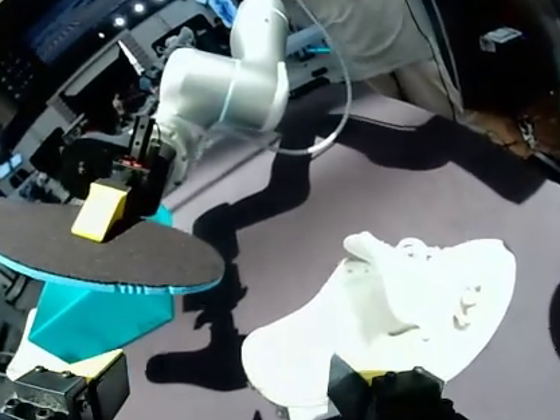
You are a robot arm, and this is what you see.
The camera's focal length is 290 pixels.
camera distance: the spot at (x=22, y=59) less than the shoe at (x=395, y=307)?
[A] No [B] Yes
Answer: A
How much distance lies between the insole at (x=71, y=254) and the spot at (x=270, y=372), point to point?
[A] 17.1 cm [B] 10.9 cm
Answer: A
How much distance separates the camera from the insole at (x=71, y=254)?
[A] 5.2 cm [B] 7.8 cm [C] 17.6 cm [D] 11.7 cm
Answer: D
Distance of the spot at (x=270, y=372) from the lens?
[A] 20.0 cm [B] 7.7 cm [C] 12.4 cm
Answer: A
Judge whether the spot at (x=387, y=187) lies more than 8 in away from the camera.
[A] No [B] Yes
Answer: B
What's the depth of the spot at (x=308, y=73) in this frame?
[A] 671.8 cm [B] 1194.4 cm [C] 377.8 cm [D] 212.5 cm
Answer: C
